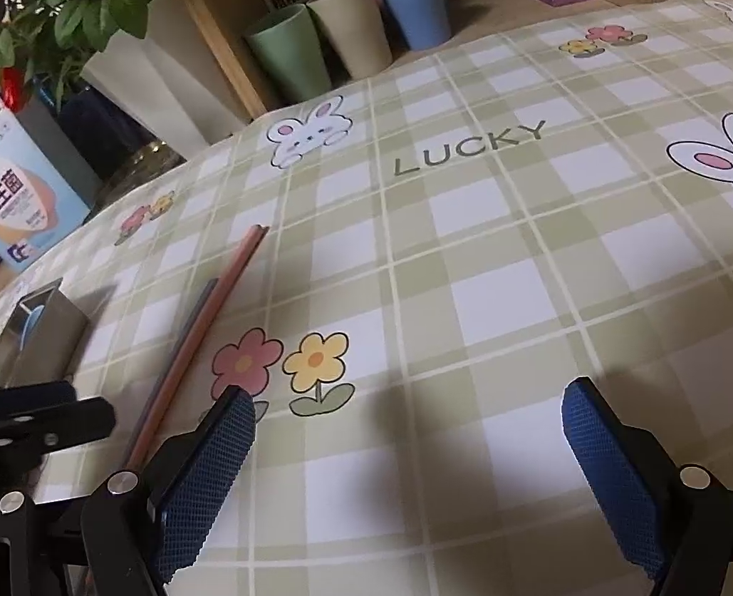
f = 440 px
I'd like to know which is nearer the camera: the point at <103, 25> or the point at <96, 569>.
The point at <96, 569>
what is distance of the point at <435, 77> to the camera
Around 31.9 centimetres
I'd like the distance from the camera to the point at <370, 201>.
Around 23.9 centimetres
